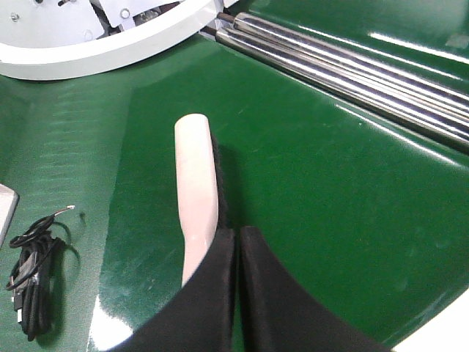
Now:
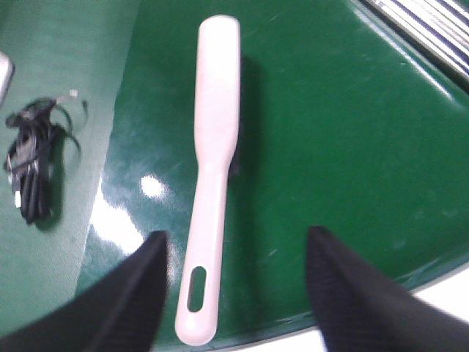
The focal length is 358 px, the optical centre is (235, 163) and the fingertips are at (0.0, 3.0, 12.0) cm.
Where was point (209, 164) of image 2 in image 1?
[194, 236]
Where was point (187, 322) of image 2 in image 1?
out of view
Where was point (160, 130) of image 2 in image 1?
[152, 224]
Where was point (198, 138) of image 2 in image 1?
[183, 216]
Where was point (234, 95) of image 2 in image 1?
[211, 173]
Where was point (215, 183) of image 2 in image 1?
[202, 251]
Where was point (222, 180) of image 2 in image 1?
[208, 247]
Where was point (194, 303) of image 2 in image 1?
out of view
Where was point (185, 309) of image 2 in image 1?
out of view
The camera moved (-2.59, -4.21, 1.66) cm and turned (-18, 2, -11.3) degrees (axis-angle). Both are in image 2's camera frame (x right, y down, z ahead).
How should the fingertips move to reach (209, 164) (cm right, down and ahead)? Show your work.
Same point in image 1: (194, 236)
Lens distortion: small
Without the rotation = (194, 236) rotated by (18, -2, 11.3) degrees = (179, 113)
Parallax in y = 113 - 164 = -51 px
Pixels from centre = 113 - 163 = -50 px
Depth = (focal length · move down - pixels from centre · move ahead) / parallax = (358 · (-4.21) - (-50) · 1.66) / (-51) = (-1507.18 - (-83)) / (-51) = -1424.18 / (-51) = 27.9 cm
Right of the camera = (x - centre x) · depth / focal length = (209 - 235) · 27.9 / 358 = -2.0 cm
Down from the camera = (y - centre y) · depth / focal length = (164 - 163) · 27.9 / 358 = 0.1 cm
Offset = (right, down, depth) - fingertips = (-2.0, 0.1, 27.9) - (0.0, 3.0, 12.0) = (-2.0, -2.9, 15.9) cm
Between the fingers? no
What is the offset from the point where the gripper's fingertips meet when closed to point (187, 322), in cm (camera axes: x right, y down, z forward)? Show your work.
Same point in image 1: out of view, so can't triangulate
Depth ≈ 21.6 cm
Right of the camera = (x - centre x) · depth / focal length = (187 - 235) · 21.6 / 358 = -2.9 cm
Down from the camera = (y - centre y) · depth / focal length = (322 - 163) · 21.6 / 358 = 9.6 cm
Offset = (right, down, depth) - fingertips = (-2.9, 9.6, 21.6) - (0.0, 3.0, 12.0) = (-2.9, 6.6, 9.6) cm
Between the fingers? no
